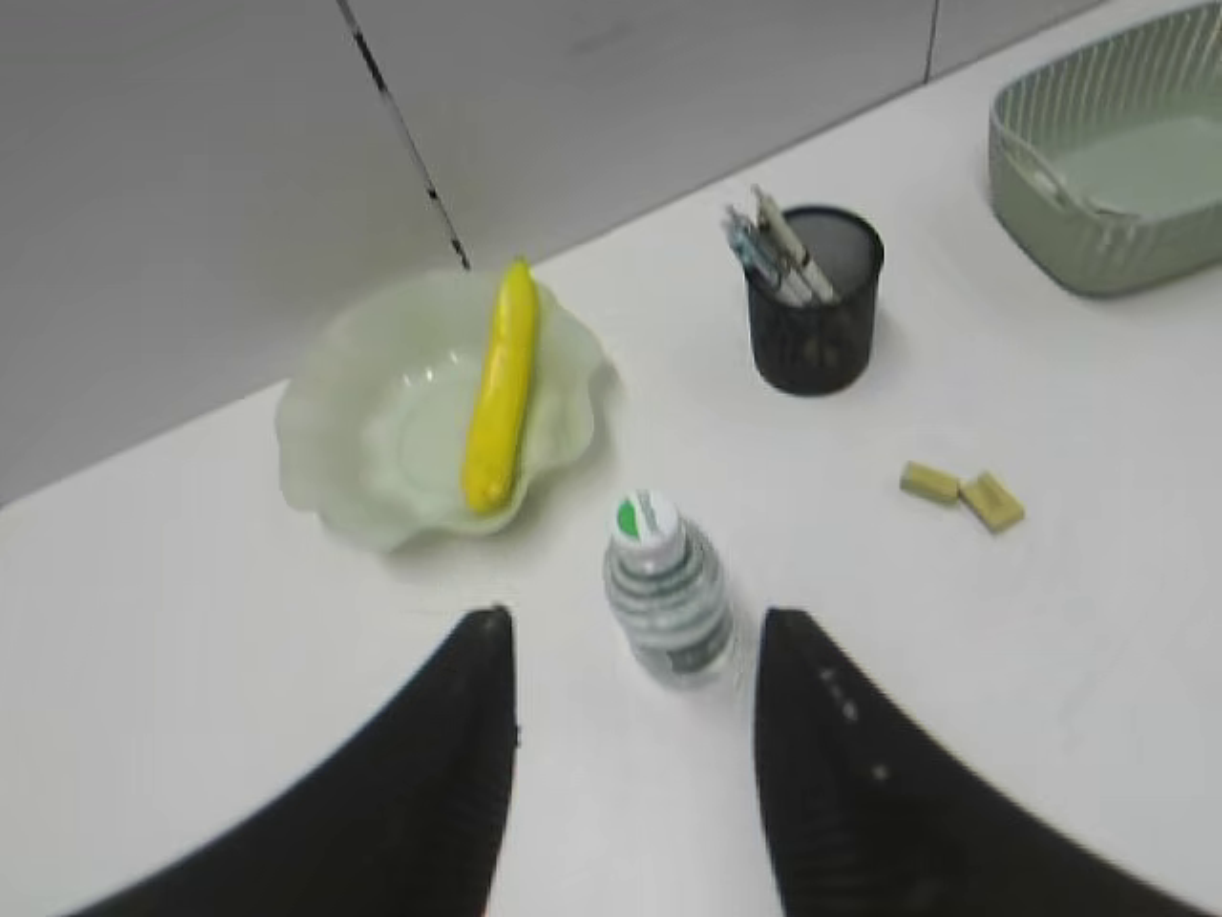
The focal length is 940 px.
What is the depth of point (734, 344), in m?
0.645
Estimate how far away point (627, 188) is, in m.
0.699
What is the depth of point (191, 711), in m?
0.577
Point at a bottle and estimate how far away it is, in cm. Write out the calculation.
Location: (671, 593)
Endpoints: (612, 612), (718, 559)
Apparent span = sqrt((718 - 612)**2 + (612 - 559)**2) = 119 px
Real span ~ 5.6 cm
Distance from the camera = focal length * real span / apparent span = 940 * 5.6 / 119 = 44.2 cm
